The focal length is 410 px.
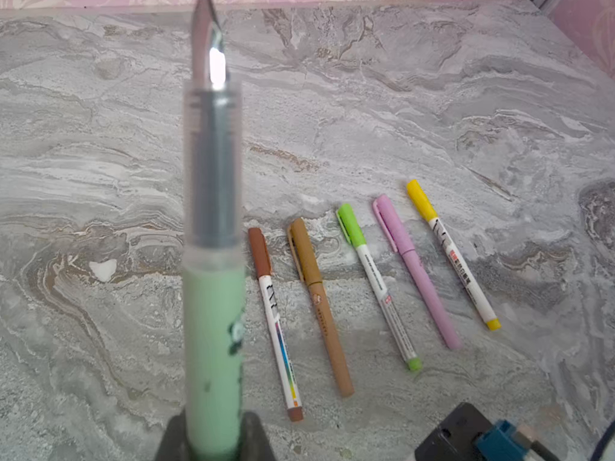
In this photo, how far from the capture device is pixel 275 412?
29.8cm

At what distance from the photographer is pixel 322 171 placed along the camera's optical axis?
422 millimetres

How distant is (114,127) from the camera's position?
363 mm

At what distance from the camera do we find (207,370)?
0.075 meters

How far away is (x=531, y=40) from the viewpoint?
2.239ft

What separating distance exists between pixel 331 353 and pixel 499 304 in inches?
6.78

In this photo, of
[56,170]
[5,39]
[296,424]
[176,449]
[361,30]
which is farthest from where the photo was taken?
[361,30]

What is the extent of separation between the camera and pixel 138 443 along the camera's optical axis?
10.08 inches

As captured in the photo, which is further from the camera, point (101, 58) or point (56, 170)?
point (101, 58)

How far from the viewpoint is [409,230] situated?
0.420m

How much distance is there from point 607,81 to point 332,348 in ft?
1.974

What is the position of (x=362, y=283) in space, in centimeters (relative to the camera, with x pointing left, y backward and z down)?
(-4.2, -37.4, 4.1)

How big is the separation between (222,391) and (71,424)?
0.235 metres

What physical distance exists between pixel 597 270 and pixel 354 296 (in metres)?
0.260

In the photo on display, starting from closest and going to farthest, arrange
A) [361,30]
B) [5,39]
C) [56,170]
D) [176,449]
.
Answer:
[176,449] → [56,170] → [5,39] → [361,30]

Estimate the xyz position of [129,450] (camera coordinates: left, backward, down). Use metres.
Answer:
(0.116, -0.252, 0.133)

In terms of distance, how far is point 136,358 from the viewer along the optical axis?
0.913 ft

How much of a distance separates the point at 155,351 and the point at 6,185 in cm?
18.6

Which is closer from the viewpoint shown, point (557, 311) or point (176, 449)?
point (176, 449)

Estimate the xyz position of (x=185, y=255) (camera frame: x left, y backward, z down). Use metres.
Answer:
(0.022, -0.071, 0.004)

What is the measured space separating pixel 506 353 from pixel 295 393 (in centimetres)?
19.1

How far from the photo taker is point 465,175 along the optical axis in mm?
484
